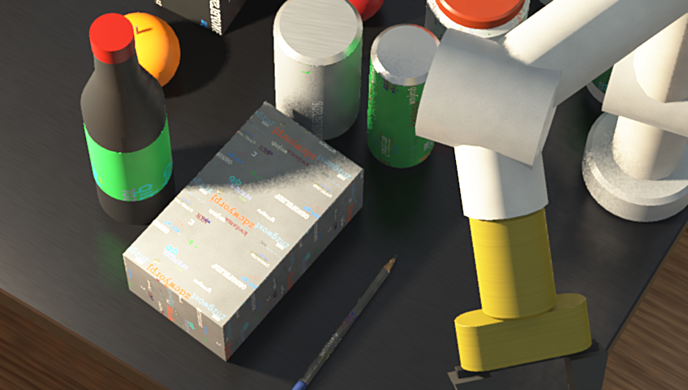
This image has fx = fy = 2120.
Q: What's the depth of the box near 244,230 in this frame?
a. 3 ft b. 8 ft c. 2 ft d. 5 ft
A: d.
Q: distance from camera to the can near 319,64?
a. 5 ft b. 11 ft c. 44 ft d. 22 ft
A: a.
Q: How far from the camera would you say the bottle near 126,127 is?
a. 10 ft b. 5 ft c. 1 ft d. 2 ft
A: b.
